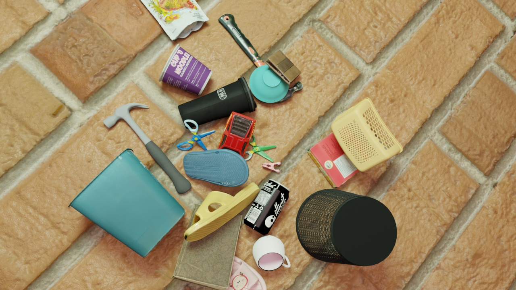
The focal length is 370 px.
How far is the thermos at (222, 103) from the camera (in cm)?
107.5
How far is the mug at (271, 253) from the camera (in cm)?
104.1
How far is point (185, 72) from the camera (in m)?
1.017
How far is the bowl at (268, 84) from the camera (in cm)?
109.8
